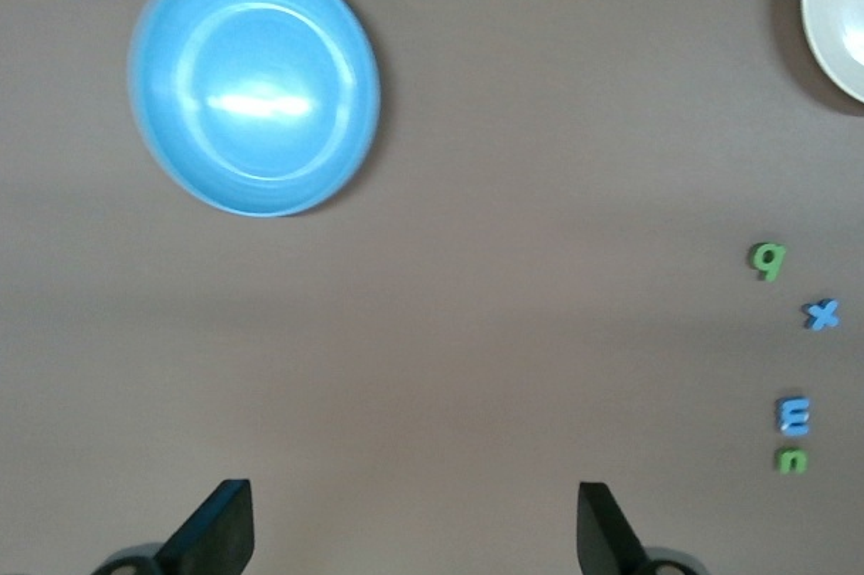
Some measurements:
| Hand cam up/down from the gripper's centerline for the blue plate at <253, 74> | up |
| the small green letter at <768, 254> forward distance from tips along the approach axis (centimetres) | 32.6 |
| the small green letter at <768, 254> lateral position vs fingertips (centimetres; positive means right) | 29.1 |
